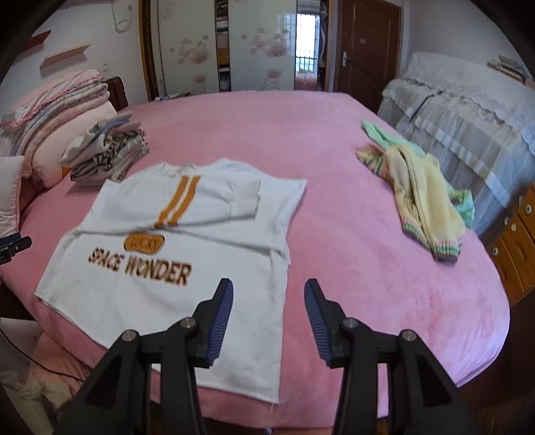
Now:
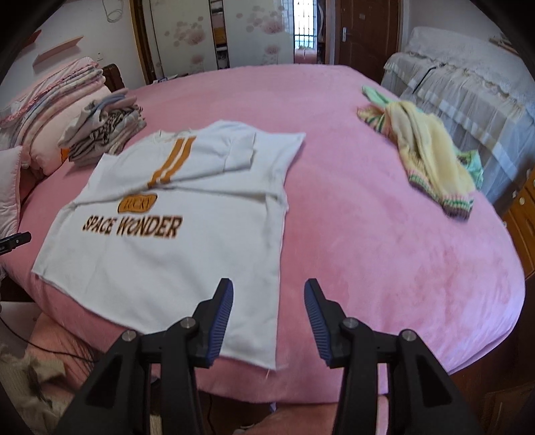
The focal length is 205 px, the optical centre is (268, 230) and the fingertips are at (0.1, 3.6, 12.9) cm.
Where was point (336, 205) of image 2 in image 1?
[334, 258]
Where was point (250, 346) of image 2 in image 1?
[257, 385]
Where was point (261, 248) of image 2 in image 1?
[266, 301]
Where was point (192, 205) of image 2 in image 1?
[200, 253]
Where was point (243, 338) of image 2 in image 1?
[251, 378]
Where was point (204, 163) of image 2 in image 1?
[210, 208]
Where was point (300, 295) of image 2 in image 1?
[300, 343]
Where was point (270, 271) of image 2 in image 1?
[275, 323]
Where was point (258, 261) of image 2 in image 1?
[264, 313]
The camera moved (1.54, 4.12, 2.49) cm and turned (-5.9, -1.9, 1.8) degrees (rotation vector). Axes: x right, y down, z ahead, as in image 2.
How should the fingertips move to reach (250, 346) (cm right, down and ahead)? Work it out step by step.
Same point in image 1: (257, 385)
Lens distortion: noticeable, but triangulation still works here
With the camera's turn undone = (257, 385) rotated by (5.9, 1.9, -1.8) degrees = (269, 354)
Parallax in x = 269 - 250 = 19 px
Pixels from centre = 269 - 268 = 1 px
Depth = (focal length · move right - pixels from centre · move ahead) / parallax = (205 · 1.54 - 1 · 2.49) / 19 = (315.7 - 2.49) / 19 = 313.21 / 19 = 16.5 cm
Right of the camera ≈ -1.7 cm
Down from the camera ≈ 10.6 cm
From the fingertips = (right, down, depth) - fingertips = (-1.7, 10.6, 16.5) - (0.1, 3.6, 12.9) = (-1.8, 7.0, 3.6) cm
Would the fingertips close on that exact spot? no
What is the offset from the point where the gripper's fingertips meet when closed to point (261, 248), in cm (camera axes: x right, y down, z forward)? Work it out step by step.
Same point in image 1: (266, 301)
Lens distortion: too large to triangulate
Depth ≈ 21.7 cm
Right of the camera = (x - centre x) · depth / focal length = (261 - 268) · 21.7 / 205 = -0.7 cm
Down from the camera = (y - centre y) · depth / focal length = (248 - 230) · 21.7 / 205 = 1.9 cm
From the fingertips = (right, down, depth) - fingertips = (-0.7, 1.9, 21.7) - (0.1, 3.6, 12.9) = (-0.8, -1.7, 8.8) cm
Would the fingertips close on that exact spot? no
